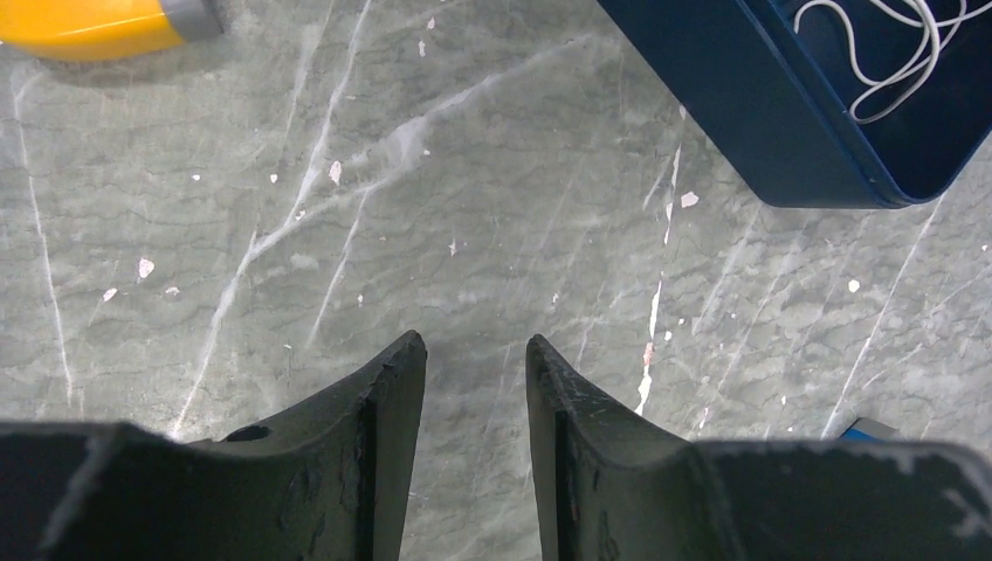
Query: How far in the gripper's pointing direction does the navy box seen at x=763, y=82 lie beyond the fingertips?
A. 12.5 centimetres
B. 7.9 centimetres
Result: B.
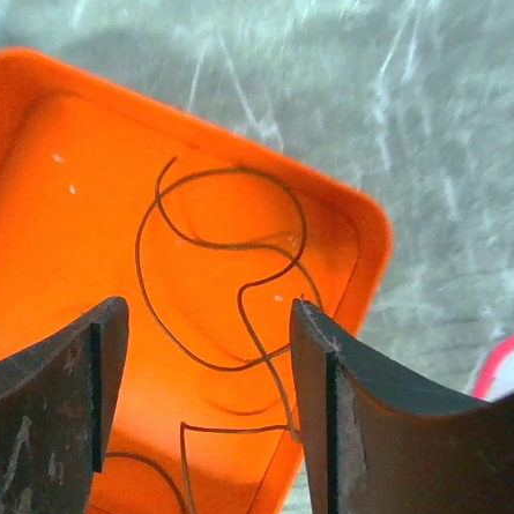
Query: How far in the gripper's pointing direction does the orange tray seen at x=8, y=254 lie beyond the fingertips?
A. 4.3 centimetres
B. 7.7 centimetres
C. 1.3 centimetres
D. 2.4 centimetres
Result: B.
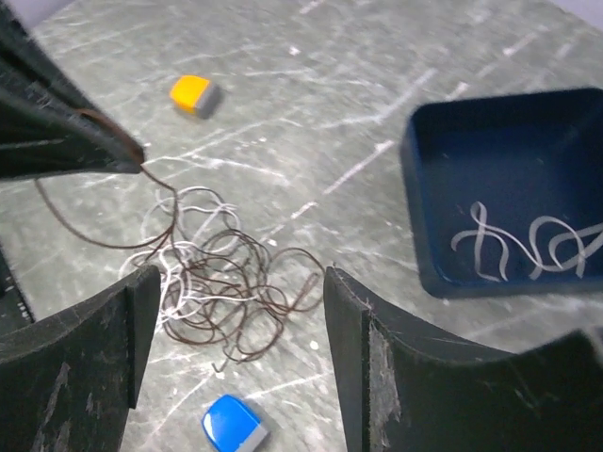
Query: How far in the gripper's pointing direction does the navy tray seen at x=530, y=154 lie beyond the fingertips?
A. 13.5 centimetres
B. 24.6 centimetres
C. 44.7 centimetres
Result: B.
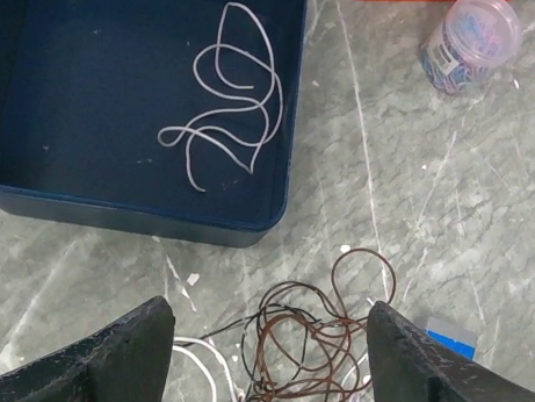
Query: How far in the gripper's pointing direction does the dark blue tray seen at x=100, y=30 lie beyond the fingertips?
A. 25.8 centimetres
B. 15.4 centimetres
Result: A.
